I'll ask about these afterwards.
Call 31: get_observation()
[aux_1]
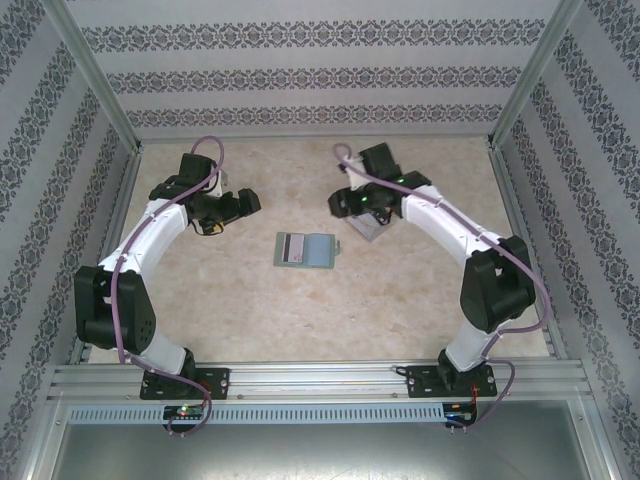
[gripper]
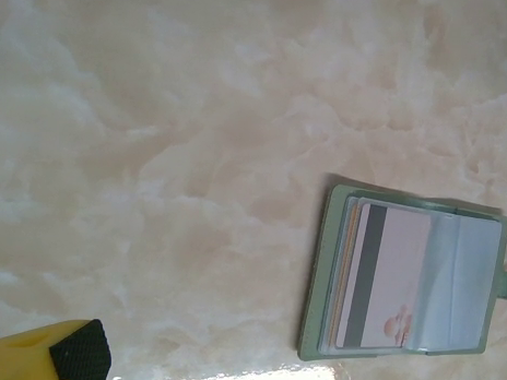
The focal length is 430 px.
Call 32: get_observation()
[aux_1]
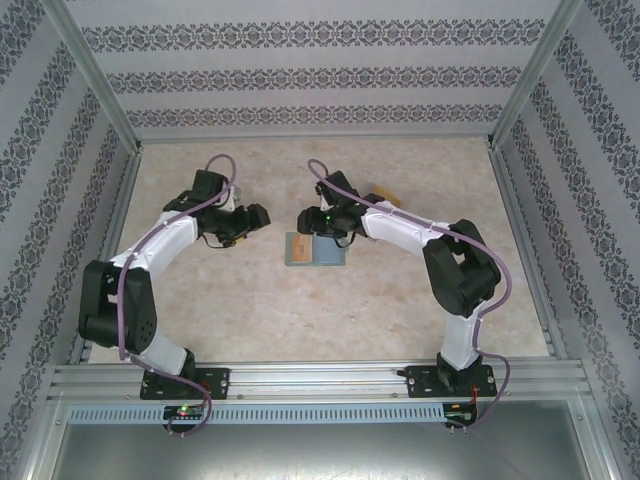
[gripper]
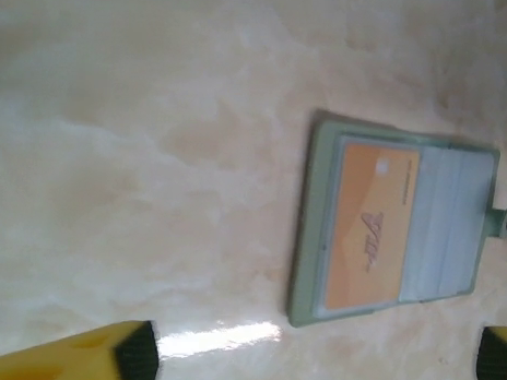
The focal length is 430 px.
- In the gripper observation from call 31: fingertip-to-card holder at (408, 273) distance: 19.0 centimetres
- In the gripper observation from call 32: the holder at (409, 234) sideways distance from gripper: right by 5.3 centimetres
